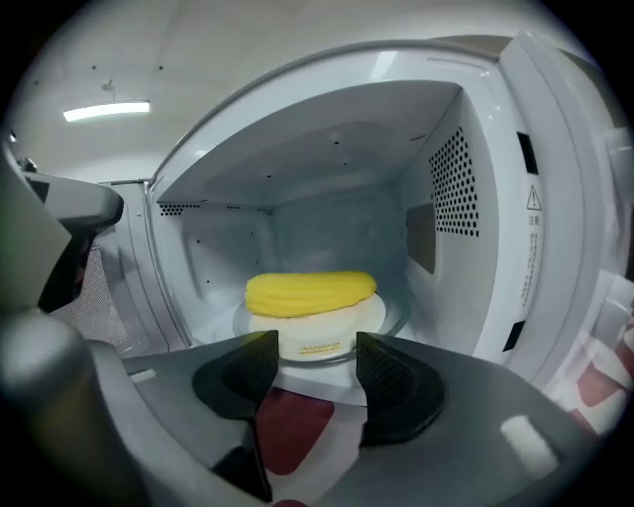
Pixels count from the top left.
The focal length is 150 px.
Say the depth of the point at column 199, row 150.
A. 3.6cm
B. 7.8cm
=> B
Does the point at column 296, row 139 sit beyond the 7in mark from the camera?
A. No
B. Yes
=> A
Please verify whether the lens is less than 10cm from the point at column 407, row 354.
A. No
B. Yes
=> B
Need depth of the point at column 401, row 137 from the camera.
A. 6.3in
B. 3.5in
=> B
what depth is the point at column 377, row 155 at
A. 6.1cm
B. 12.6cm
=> B
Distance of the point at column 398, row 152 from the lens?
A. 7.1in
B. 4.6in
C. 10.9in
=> B
